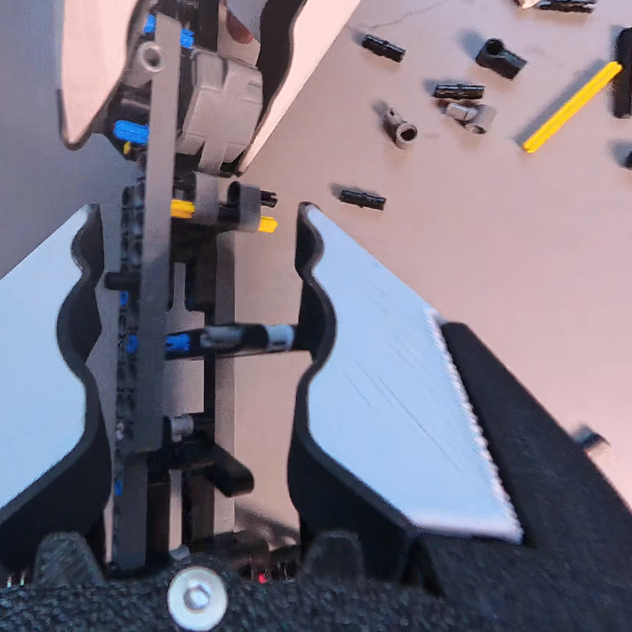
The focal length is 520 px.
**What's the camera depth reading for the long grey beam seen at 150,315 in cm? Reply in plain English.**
The z-distance from the camera to the long grey beam seen at 150,315 is 12.9 cm.

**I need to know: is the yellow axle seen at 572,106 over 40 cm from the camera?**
no

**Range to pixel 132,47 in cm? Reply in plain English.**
Pixel 132,47 sits 12.3 cm from the camera.

